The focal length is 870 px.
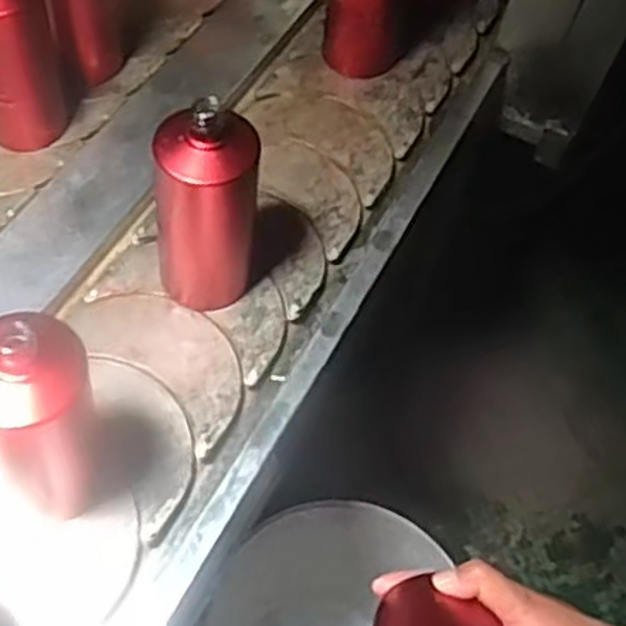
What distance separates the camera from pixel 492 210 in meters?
1.548

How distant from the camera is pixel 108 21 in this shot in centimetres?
90.8

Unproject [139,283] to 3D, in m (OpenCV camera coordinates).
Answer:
(-0.156, -0.026, 0.775)

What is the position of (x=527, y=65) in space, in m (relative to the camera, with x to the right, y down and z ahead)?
(0.232, -0.269, 0.951)

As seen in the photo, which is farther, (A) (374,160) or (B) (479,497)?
(B) (479,497)

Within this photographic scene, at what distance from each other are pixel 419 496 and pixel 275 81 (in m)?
0.743

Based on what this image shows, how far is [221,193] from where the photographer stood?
2.201ft

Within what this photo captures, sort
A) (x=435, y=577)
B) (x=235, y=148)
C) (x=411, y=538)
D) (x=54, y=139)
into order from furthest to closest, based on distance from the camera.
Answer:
(x=411, y=538)
(x=54, y=139)
(x=235, y=148)
(x=435, y=577)

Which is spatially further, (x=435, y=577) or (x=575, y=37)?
(x=575, y=37)

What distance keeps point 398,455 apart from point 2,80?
2.880ft

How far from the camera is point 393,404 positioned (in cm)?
142.3

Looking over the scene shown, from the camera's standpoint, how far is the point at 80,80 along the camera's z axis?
881 mm

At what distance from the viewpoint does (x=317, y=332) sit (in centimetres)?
75.8

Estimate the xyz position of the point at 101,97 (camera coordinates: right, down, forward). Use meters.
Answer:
(-0.223, -0.228, 0.895)

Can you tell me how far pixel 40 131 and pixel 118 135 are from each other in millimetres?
76

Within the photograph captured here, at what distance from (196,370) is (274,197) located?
204mm

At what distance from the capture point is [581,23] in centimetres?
88.6

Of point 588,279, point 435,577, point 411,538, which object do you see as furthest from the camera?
point 588,279

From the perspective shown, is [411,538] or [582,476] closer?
[411,538]

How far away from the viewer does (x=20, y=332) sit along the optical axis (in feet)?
1.674

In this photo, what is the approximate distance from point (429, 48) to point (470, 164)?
1.677 feet

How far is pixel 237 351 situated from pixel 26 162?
0.297 m

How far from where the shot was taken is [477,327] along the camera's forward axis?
4.885 feet
